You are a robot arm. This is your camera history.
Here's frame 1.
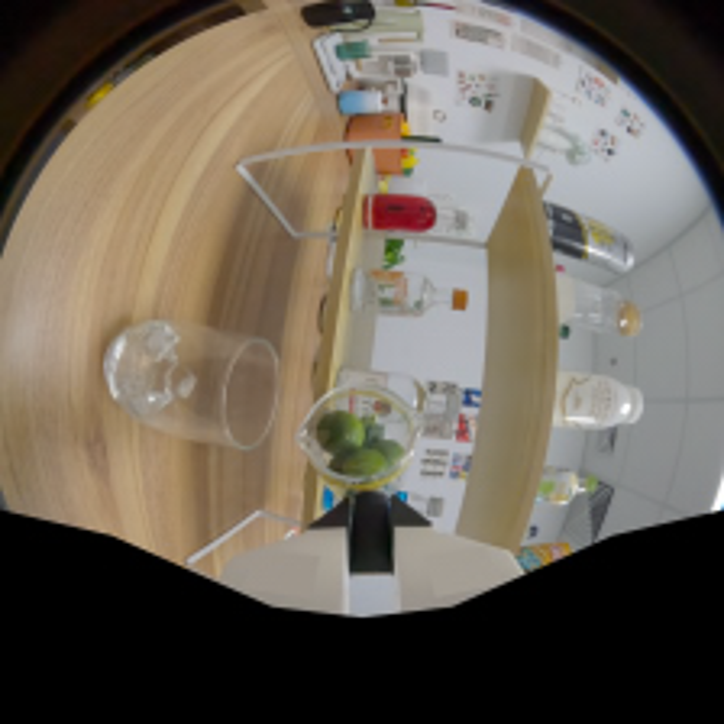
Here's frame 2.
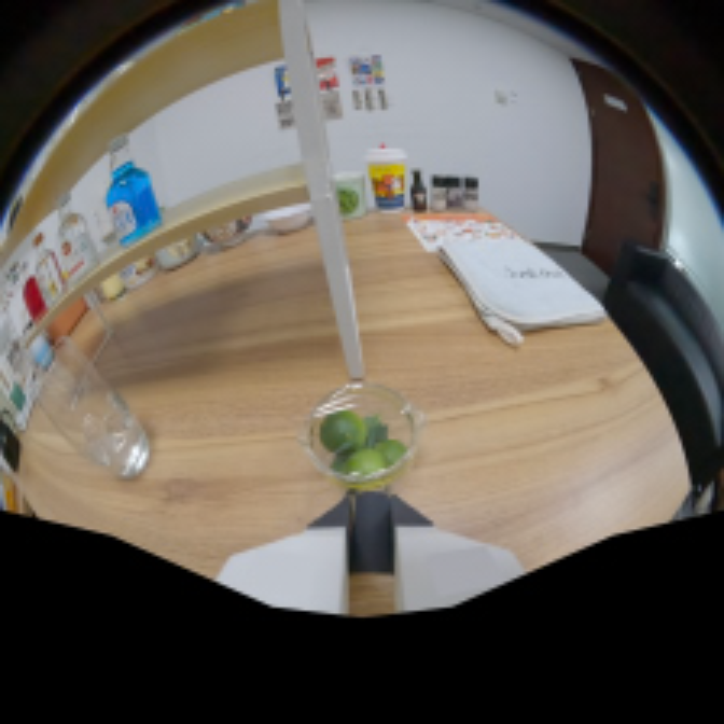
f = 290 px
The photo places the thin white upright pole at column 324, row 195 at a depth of 12.5 centimeters.
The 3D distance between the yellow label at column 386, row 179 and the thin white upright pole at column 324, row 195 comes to 45.3 centimeters.
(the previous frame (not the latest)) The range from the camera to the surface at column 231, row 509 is 33.1 centimeters.
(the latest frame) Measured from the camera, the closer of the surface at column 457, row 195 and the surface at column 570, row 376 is the surface at column 570, row 376.
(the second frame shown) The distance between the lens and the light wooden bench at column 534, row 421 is 18.8 centimeters.
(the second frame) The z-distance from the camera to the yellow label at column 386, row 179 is 47.4 centimeters.
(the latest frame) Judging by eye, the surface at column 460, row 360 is 24.1 centimeters from the camera.
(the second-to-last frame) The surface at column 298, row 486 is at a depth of 60.4 centimeters.
